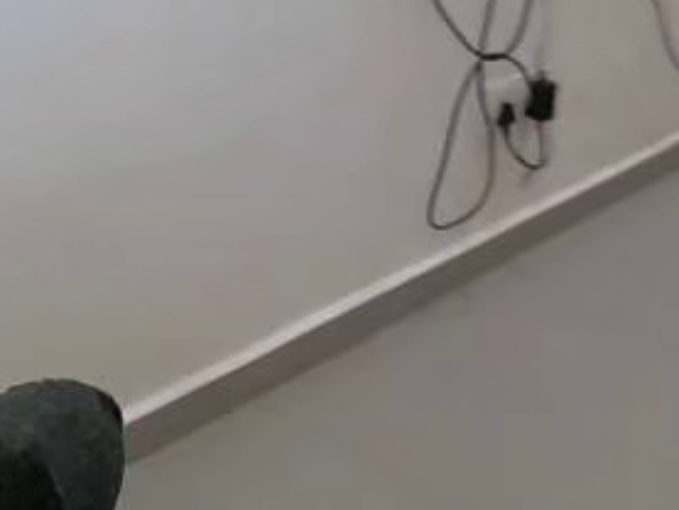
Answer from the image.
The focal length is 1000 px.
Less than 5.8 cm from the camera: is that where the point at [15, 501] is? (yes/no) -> no
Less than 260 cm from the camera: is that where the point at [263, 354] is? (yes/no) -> yes
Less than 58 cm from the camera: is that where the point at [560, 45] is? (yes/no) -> no
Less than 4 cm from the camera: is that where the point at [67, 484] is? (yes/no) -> no
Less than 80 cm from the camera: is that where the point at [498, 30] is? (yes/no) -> no
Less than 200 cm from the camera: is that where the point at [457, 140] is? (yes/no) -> yes
